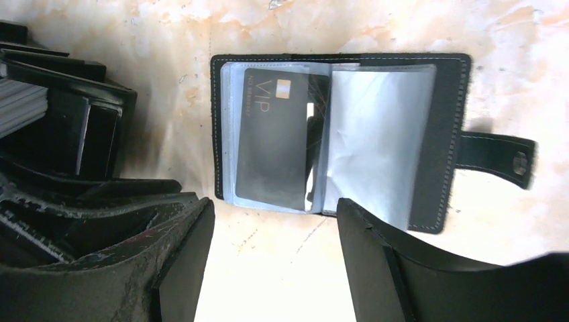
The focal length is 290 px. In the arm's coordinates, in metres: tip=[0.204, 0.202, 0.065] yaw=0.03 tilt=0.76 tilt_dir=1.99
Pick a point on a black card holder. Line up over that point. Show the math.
Black card holder: at (455, 149)
Where the gripper would land: (298, 184)
Error right in the picture ≈ 0.090 m
Error up in the picture ≈ 0.025 m
Picture right, in the arm's axes = (cos(yaw), sin(yaw)) = (cos(0.03), sin(0.03)) = (1.000, 0.030)
Picture up, in the arm's axes = (-sin(yaw), cos(yaw)) = (-0.030, 1.000)
Move = error right × picture right + error up × picture up = 0.090 × (1.000, 0.030) + 0.025 × (-0.030, 1.000) = (0.089, 0.028) m
New position = tip + move = (0.204, 0.202) + (0.089, 0.028) = (0.293, 0.230) m
Distance to move = √(0.089² + 0.028²) = 0.093 m
Lined up before the move (within 0.02 m)? 0.093 ≥ 0.02, so no
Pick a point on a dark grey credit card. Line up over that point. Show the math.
Dark grey credit card: at (271, 154)
Where the gripper would land: (298, 184)
Error right in the picture ≈ -0.017 m
Error up in the picture ≈ 0.019 m
Picture right, in the arm's axes = (cos(yaw), sin(yaw)) = (cos(0.03), sin(0.03)) = (1.000, 0.030)
Picture up, in the arm's axes = (-sin(yaw), cos(yaw)) = (-0.030, 1.000)
Move = error right × picture right + error up × picture up = -0.017 × (1.000, 0.030) + 0.019 × (-0.030, 1.000) = (-0.018, 0.018) m
New position = tip + move = (0.204, 0.202) + (-0.018, 0.018) = (0.186, 0.220) m
Distance to move = √((-0.018)² + 0.018²) = 0.025 m
Lined up before the move (within 0.02 m)? 0.025 ≥ 0.02, so no
